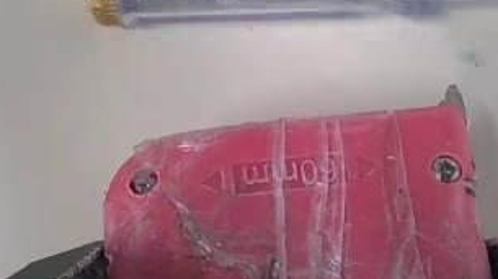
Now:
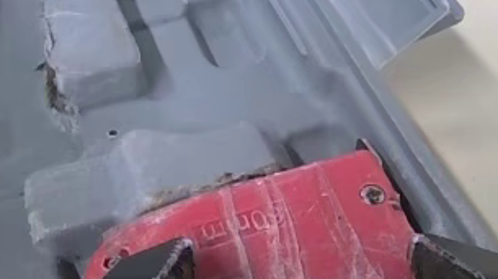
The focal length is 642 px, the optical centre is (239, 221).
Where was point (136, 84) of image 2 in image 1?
out of view
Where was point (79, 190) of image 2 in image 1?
out of view
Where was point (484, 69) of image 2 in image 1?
out of view
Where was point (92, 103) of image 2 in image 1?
out of view
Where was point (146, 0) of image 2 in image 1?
out of view
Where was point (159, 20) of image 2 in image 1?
out of view
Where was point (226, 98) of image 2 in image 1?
out of view
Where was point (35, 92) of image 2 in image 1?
out of view
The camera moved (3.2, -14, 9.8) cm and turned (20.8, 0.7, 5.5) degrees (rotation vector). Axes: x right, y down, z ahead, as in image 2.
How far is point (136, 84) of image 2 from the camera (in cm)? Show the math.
Same point in image 1: out of view, so can't triangulate
Depth ≈ 14.3 cm
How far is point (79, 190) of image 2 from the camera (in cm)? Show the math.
Same point in image 1: out of view, so can't triangulate
Depth ≈ 12.5 cm
